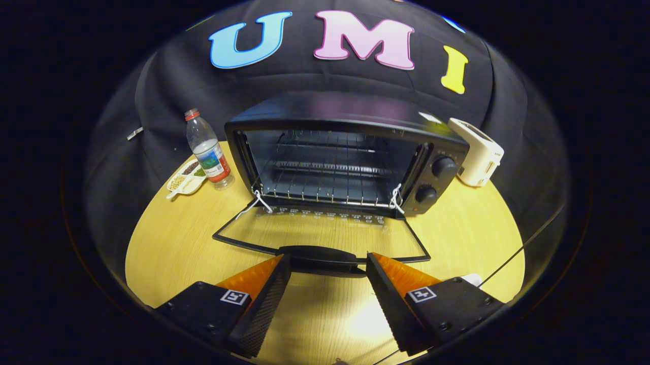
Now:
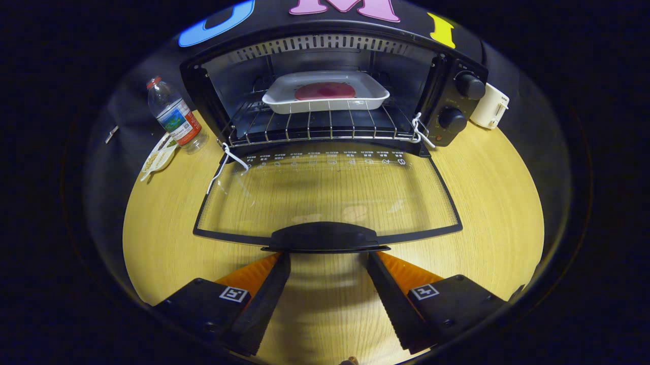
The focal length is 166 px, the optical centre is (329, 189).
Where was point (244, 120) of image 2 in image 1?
[267, 174]
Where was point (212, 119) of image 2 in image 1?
[245, 174]
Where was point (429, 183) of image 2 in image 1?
[402, 240]
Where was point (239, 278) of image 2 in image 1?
on the gripper
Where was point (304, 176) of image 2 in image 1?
[309, 228]
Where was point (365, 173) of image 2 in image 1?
[353, 230]
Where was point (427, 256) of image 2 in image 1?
hidden
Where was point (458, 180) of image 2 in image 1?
[429, 237]
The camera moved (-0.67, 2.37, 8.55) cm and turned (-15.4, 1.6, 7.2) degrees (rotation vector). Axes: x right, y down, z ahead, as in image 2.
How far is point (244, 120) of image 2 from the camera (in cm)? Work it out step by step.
Match in image 1: (267, 174)
Lens distortion: too large to triangulate
Estimated depth ≈ 20.6 cm
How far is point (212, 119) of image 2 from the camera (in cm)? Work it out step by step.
Match in image 1: (245, 174)
Lens distortion: too large to triangulate
Estimated depth ≈ 14.2 cm
